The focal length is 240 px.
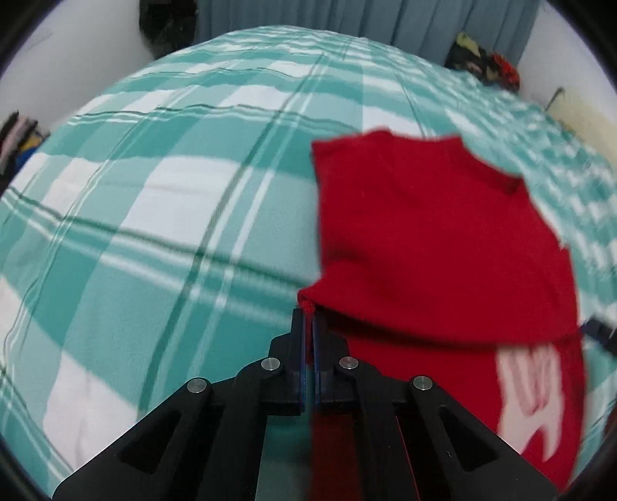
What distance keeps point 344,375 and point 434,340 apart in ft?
0.223

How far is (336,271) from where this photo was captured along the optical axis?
0.123 m

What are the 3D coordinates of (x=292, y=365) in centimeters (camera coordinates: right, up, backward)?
(-0.5, -3.9, -7.7)

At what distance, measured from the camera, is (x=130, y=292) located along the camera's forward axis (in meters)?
0.109

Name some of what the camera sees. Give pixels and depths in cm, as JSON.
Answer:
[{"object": "bed", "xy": [162, 215], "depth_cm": 13.9}]

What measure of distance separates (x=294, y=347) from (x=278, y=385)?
1.9cm

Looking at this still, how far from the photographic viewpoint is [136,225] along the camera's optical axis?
13.4cm

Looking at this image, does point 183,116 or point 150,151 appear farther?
point 183,116

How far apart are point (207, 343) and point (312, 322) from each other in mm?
52

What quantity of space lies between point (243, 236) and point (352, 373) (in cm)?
9.8

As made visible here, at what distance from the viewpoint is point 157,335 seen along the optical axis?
9.9cm

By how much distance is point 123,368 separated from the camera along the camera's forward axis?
0.277 ft

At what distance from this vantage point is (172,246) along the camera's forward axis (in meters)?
0.128

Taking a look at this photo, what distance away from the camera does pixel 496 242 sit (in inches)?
6.14

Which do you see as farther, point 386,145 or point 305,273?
point 386,145

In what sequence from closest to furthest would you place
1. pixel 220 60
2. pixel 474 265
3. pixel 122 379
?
1. pixel 122 379
2. pixel 474 265
3. pixel 220 60

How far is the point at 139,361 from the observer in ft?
0.291

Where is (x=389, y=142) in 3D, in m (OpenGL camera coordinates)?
(0.077, 0.104, -0.193)
